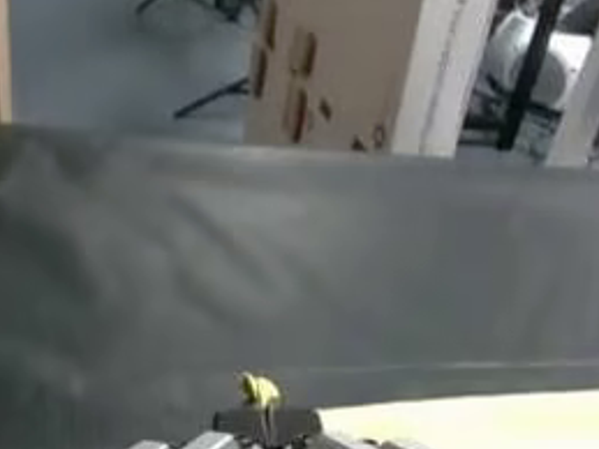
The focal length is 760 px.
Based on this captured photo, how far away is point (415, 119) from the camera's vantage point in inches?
43.89

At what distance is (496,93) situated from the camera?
9.039 ft

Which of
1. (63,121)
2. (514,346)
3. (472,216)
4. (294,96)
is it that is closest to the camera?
(514,346)

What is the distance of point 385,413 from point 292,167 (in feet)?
0.533

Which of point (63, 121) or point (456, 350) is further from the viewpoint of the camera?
point (63, 121)

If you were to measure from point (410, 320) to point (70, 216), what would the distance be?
14.4cm

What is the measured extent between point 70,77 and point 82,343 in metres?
2.310

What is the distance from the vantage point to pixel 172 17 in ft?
10.015

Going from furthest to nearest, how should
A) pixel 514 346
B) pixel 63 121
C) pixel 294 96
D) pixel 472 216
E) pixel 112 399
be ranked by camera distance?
1. pixel 63 121
2. pixel 294 96
3. pixel 472 216
4. pixel 514 346
5. pixel 112 399

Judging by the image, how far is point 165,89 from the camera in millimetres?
2442

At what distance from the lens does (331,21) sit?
1.299 meters

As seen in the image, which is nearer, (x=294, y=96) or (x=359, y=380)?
(x=359, y=380)

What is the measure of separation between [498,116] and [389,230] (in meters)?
2.303

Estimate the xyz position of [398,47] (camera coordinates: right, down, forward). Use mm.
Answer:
(136, -246, 1080)

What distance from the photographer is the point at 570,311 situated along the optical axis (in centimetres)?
31.9

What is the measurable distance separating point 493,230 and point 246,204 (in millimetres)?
117

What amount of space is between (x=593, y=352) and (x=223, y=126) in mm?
2072

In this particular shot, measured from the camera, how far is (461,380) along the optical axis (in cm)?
27.0

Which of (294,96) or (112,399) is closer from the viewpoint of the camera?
(112,399)

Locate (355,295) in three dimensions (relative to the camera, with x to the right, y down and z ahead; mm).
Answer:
(21, 28, 301)

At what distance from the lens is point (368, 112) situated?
3.895ft

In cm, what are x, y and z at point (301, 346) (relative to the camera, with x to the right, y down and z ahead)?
(0.0, 4.3, 27.0)

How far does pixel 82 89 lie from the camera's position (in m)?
2.330
